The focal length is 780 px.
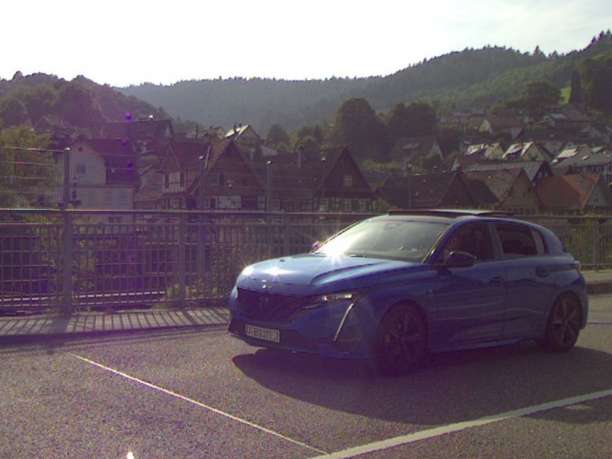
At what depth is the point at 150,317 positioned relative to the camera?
32.6 ft

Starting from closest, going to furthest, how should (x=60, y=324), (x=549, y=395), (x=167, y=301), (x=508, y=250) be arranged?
(x=549, y=395) < (x=60, y=324) < (x=508, y=250) < (x=167, y=301)

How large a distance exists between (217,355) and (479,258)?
9.42ft

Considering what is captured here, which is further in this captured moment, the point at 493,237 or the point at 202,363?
the point at 493,237

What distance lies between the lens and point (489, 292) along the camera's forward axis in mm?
8297

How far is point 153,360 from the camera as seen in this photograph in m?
7.41

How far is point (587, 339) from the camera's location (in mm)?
10007

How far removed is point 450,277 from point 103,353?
345cm

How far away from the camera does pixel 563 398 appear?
22.7ft

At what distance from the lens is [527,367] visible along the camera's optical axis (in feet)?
26.7

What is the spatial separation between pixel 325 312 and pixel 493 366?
1.62 m

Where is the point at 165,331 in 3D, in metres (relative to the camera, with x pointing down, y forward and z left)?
(1.13, 8.95, 1.61)

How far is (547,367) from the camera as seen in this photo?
26.9ft

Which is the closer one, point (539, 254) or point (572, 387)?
point (572, 387)

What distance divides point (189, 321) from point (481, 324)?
11.0ft

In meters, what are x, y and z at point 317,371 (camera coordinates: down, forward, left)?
(1.22, 7.21, -0.08)

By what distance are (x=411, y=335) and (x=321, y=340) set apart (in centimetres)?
137

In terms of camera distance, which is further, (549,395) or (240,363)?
(240,363)

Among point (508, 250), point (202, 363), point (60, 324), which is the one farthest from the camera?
point (508, 250)

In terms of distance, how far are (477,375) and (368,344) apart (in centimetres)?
153

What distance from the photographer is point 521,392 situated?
695 cm

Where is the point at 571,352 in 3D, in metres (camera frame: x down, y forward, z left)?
(1.24, 9.17, -2.72)

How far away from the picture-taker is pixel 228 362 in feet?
24.3
